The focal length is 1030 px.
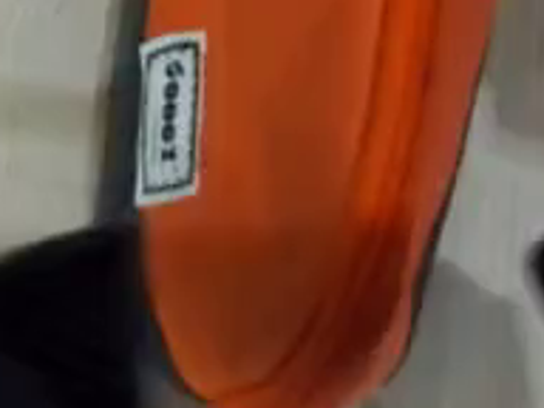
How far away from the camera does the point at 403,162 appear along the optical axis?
0.203 metres

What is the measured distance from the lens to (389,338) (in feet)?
0.704

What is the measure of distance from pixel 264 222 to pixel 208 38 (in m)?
0.047

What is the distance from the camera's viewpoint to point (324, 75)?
0.204 m

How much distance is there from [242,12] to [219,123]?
0.024 meters

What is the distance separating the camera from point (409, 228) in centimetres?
20.4

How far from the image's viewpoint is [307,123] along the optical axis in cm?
19.5

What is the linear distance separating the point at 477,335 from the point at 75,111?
0.399 ft

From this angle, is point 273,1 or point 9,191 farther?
point 9,191

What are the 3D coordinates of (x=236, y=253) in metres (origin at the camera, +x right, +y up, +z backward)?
(-0.007, -0.010, -0.207)

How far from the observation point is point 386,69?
0.204m

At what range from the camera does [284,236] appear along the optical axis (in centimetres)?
19.9

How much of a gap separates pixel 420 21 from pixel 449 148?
2.6cm

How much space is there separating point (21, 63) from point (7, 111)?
0.014 meters

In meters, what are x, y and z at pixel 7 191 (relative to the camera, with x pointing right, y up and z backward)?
(-0.067, 0.003, -0.257)

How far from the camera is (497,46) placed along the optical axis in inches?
11.97

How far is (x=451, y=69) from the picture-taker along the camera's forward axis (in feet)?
0.687

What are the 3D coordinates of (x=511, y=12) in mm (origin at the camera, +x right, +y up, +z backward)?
(67, 54, -307)

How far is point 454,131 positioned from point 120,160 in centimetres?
9.2
